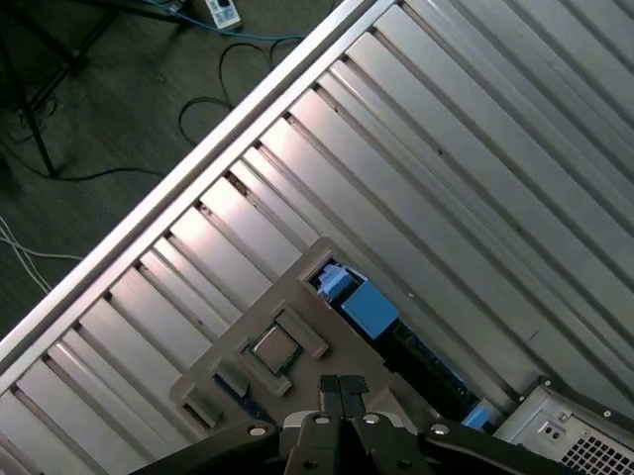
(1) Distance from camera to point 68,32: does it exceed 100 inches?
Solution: Nope.
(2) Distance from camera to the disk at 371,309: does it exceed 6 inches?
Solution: Yep.
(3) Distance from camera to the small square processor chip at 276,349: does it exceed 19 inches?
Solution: Nope.
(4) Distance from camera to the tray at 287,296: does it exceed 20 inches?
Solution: Nope.
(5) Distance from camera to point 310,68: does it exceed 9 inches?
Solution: Yep.
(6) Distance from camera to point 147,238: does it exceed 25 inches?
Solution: Nope.
